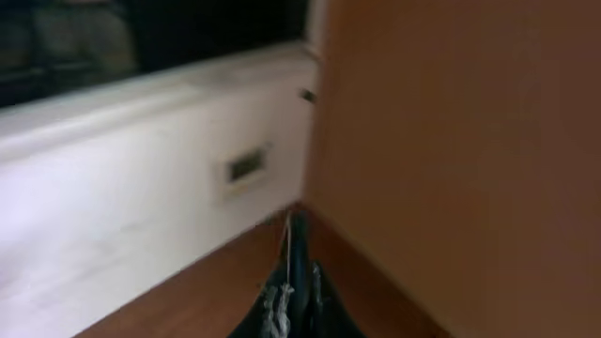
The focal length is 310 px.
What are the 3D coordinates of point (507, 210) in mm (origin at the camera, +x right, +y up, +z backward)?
(303, -62, -438)

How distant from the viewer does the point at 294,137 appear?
25.14 inches

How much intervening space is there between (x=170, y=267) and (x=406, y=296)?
48.6cm

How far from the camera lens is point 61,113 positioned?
0.351m

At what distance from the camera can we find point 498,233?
45.9 cm

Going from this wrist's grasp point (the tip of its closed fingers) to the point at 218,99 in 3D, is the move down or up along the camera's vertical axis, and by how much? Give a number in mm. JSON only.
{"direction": "up", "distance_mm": 137}

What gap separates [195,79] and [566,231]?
55.0 centimetres

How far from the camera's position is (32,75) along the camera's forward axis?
0.339 metres

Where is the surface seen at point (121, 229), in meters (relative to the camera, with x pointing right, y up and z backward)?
(-0.269, -0.094, -0.462)

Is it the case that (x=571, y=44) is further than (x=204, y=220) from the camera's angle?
No

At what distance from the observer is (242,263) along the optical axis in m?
0.659

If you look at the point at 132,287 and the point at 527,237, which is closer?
the point at 527,237

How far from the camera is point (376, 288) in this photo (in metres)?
0.646

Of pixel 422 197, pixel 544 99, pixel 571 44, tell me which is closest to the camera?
pixel 571 44

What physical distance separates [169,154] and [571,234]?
554mm

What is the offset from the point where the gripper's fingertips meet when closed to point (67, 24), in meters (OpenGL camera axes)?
(-0.259, 0.195, -0.244)

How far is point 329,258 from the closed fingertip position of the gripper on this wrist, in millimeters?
623

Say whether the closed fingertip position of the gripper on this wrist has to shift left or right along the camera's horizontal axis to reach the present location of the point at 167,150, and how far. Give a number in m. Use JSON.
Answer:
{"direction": "left", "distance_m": 0.189}

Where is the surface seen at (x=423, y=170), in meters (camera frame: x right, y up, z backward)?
(0.212, -0.005, -0.517)

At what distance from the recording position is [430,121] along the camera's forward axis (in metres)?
0.475

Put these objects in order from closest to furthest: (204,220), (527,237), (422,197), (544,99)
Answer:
1. (544,99)
2. (527,237)
3. (422,197)
4. (204,220)

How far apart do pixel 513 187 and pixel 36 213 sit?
61.7 cm

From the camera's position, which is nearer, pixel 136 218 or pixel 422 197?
pixel 136 218

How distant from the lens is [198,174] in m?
0.507

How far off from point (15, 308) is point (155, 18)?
43.2 centimetres

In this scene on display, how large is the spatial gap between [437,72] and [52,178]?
0.520 meters

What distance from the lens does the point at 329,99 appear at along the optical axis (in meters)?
0.613
